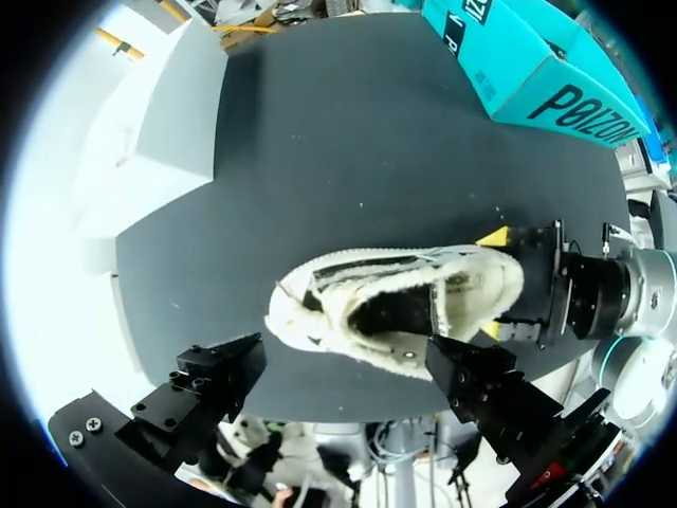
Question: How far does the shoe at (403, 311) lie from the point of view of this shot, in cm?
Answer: 17.5 cm

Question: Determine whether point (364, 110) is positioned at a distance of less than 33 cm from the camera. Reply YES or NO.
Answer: YES

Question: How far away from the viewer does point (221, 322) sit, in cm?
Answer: 27.3 cm

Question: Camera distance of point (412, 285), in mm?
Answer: 148 mm

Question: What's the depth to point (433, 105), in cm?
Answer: 21.9 cm

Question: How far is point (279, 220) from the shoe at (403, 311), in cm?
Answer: 17.0 cm

